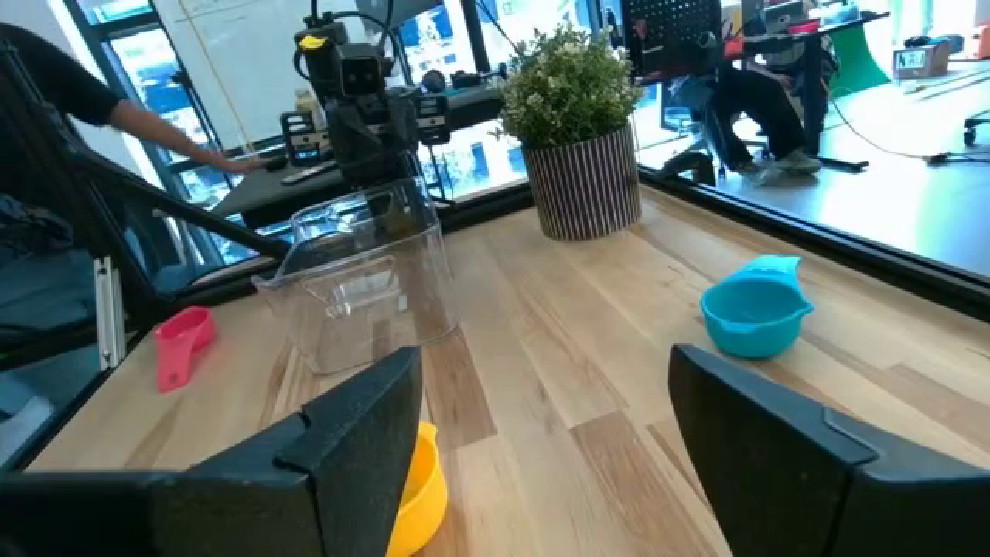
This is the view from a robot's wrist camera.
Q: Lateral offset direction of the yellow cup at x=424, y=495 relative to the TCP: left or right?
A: The yellow cup at x=424, y=495? left.
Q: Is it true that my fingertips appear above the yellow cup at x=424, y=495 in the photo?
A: Yes.
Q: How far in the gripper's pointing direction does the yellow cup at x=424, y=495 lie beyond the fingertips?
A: Around 11 centimeters forward.
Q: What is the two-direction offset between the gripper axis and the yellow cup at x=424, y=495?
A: It's 5 centimeters left and 14 centimeters down.
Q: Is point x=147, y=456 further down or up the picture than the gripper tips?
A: In the picture, point x=147, y=456 appears further down.
